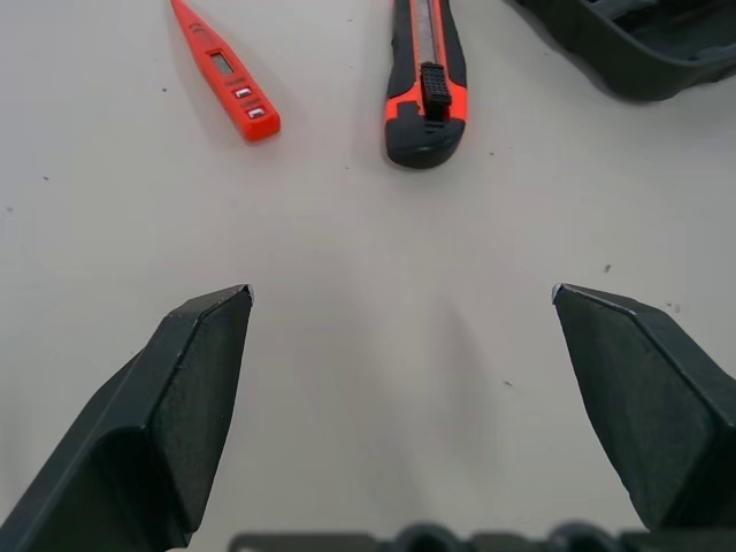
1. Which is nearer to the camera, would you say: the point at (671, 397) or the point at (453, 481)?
point at (671, 397)
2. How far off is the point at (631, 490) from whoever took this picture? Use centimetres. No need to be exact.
7
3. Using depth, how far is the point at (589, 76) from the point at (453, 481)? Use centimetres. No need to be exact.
22
